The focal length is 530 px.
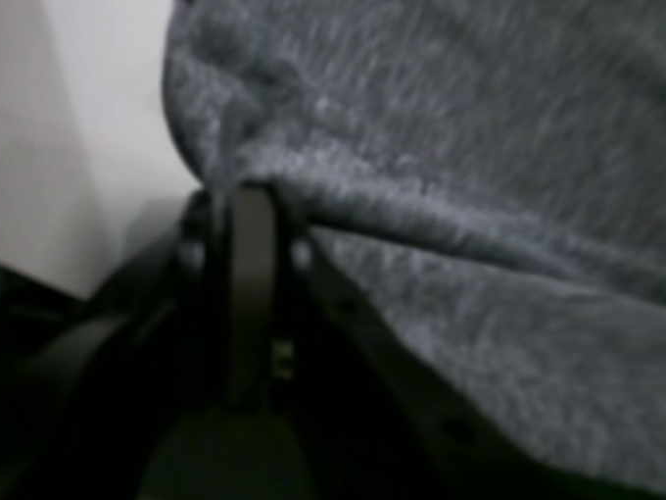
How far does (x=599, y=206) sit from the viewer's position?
21.2cm

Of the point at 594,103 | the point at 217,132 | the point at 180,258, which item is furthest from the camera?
the point at 594,103

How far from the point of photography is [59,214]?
19.3cm

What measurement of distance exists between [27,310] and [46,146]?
81.6 cm

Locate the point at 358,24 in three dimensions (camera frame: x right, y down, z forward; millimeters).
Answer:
(8, -82, 199)

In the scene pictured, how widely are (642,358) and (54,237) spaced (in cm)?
21.6

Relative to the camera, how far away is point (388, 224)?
0.181 m

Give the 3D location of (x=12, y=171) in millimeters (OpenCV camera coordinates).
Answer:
(-126, -31, 190)

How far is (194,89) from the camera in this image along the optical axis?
0.168 m

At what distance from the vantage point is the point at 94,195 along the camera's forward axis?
19.4cm

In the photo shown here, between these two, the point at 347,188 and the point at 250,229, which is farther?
the point at 347,188

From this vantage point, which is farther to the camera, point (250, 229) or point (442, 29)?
point (442, 29)

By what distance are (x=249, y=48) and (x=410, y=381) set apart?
0.139 metres

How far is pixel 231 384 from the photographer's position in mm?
102

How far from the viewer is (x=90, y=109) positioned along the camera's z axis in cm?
19.2

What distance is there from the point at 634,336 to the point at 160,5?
0.671 ft

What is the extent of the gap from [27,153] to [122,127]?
4.0 centimetres

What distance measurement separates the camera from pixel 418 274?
0.183 meters

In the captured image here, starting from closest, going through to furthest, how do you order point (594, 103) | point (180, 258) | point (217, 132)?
1. point (180, 258)
2. point (217, 132)
3. point (594, 103)

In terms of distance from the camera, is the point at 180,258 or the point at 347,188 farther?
the point at 347,188

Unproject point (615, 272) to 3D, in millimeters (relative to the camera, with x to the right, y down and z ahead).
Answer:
(94, 8, 204)

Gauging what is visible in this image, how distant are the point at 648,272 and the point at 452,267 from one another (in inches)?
2.82

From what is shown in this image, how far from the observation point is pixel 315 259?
99 mm
